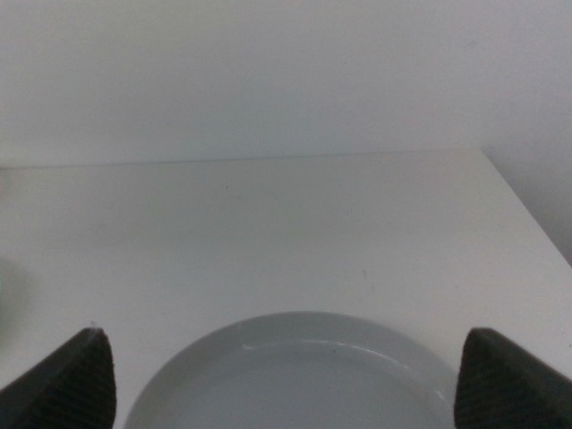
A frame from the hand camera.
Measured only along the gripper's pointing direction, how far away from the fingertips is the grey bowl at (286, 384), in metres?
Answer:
0.185 metres
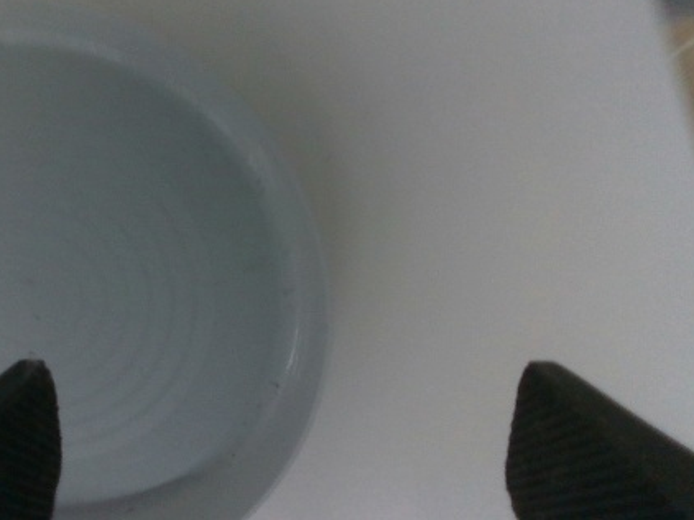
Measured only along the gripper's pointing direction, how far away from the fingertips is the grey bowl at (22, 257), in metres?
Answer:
0.117 metres
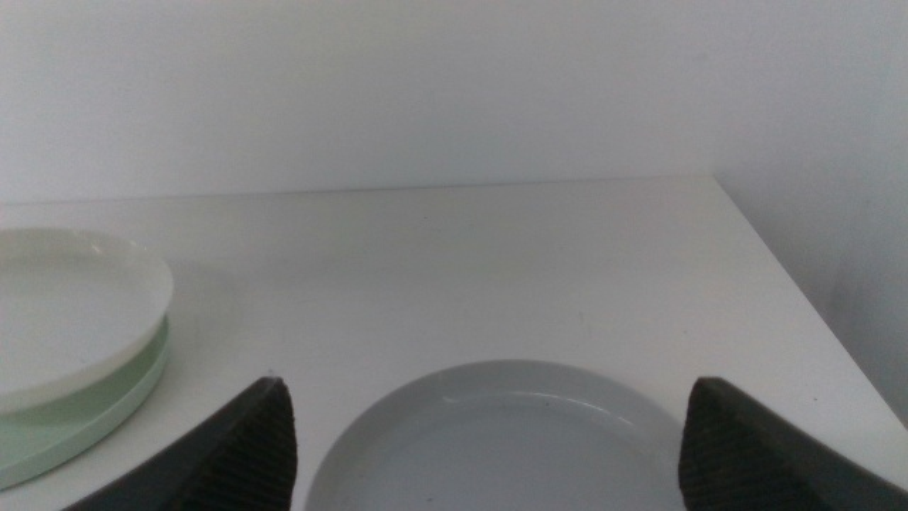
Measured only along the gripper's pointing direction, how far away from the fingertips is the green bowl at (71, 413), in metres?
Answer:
0.214 metres
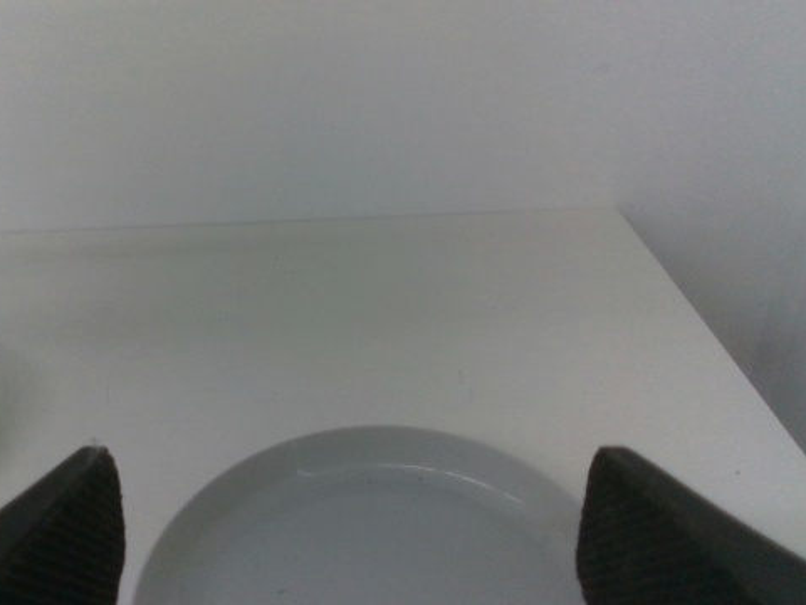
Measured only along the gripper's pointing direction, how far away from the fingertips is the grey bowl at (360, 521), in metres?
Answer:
0.186 metres
